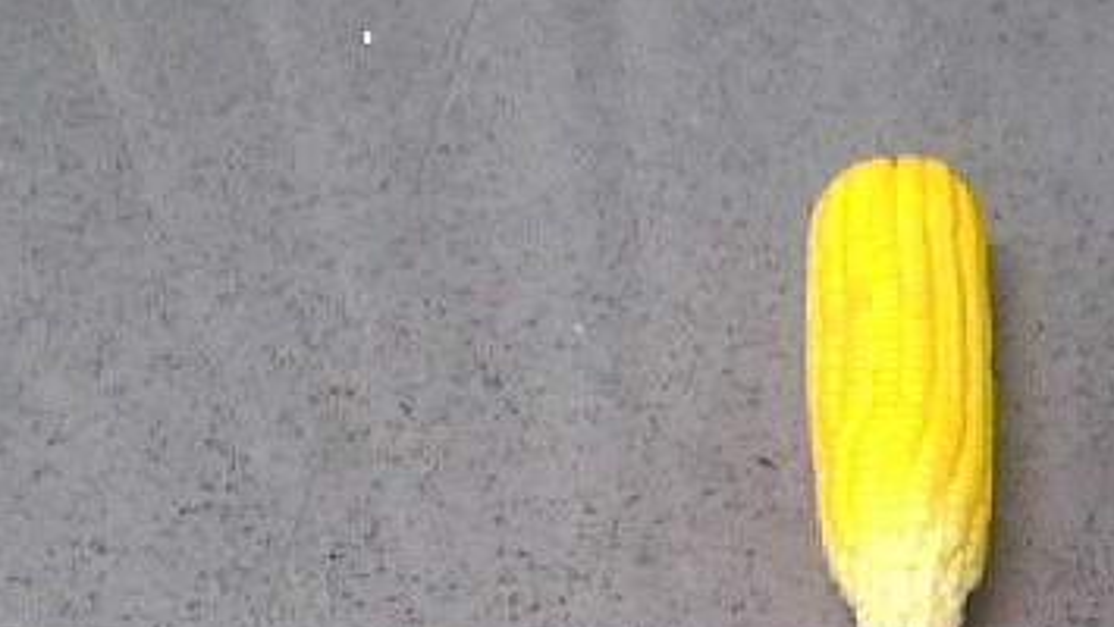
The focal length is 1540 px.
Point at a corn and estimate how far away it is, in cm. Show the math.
Pixel: (902, 346)
Edges: (814, 430), (993, 425)
Span in the image = √((993 − 814)² + (430 − 425)²) = 179 px
Actual span ≈ 4.4 cm
Depth = focal length × actual span ÷ span in the image = 1540 × 4.4 ÷ 179 = 37.9 cm
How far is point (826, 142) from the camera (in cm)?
53.3
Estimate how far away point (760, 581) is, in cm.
39.4
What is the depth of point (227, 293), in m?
0.478
